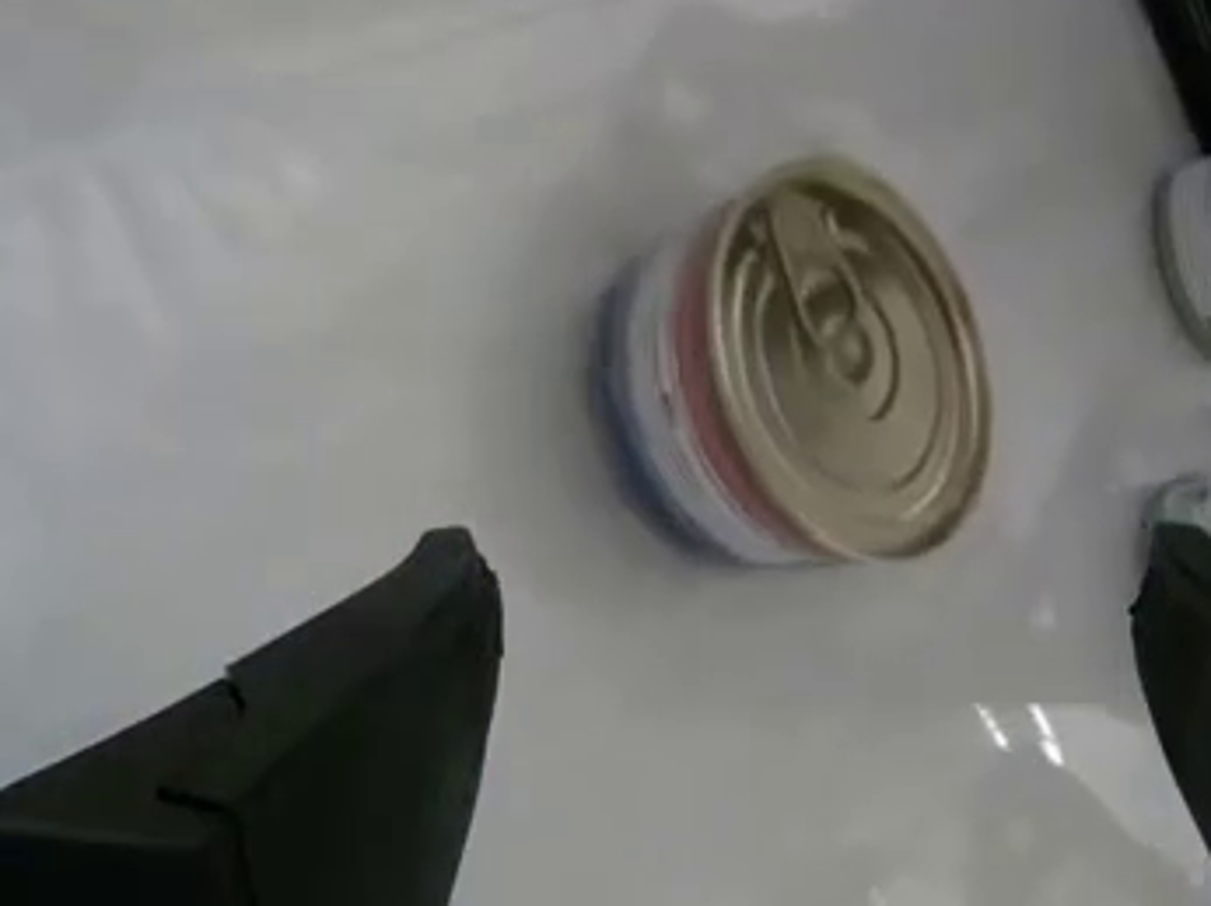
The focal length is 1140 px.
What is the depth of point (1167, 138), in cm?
48.3
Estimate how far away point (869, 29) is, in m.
0.348
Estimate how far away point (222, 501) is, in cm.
18.6
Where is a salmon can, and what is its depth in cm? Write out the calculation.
Location: (789, 369)
Edge pixels: (744, 198), (835, 561)
Span in pixels = √((835 − 744)² + (561 − 198)²) = 374 px
Real span ≈ 7.3 cm
Depth = focal length × real span ÷ span in pixels = 1140 × 7.3 ÷ 374 = 22.3 cm
